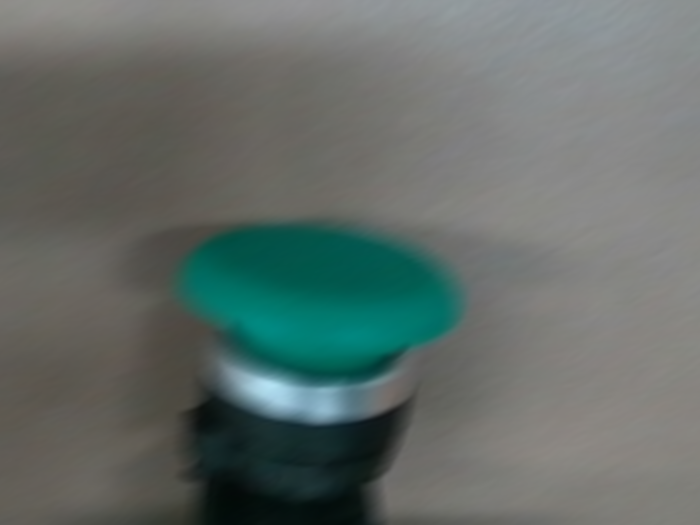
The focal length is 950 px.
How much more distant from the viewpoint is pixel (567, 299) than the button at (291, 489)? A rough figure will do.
1 inch
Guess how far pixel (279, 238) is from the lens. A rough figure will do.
6 inches
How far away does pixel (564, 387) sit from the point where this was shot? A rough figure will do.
6 inches
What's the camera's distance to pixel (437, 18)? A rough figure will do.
6 inches
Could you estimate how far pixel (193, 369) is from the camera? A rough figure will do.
6 inches
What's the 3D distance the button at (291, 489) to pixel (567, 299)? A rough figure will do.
2 inches
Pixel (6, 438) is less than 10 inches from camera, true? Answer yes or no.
Yes
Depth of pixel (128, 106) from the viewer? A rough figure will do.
6 inches
